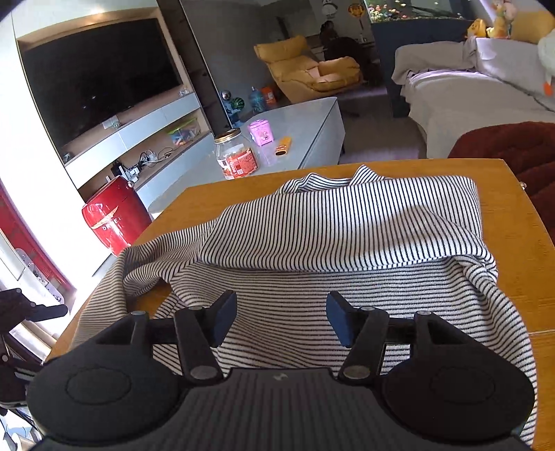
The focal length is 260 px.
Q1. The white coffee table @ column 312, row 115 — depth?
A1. 116.7 cm.

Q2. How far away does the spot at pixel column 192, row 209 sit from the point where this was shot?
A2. 43.0 cm.

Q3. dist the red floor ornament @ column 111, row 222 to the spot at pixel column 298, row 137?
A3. 79.5 cm.

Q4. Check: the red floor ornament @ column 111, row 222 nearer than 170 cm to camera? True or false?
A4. True.

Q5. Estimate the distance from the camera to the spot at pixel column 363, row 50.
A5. 279.3 cm.

